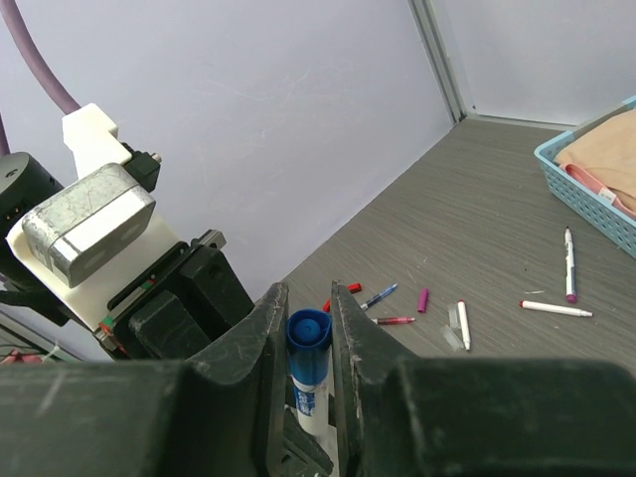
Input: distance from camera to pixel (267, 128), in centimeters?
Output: Around 78.6 cm.
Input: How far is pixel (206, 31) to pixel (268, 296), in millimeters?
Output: Straight line: 688 mm.
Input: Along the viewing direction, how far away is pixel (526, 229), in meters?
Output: 0.595 m from the camera.
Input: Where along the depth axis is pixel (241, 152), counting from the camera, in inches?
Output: Approximately 30.7 in.
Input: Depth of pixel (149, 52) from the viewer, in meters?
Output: Estimated at 0.646 m.
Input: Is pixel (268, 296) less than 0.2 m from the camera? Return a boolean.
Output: true
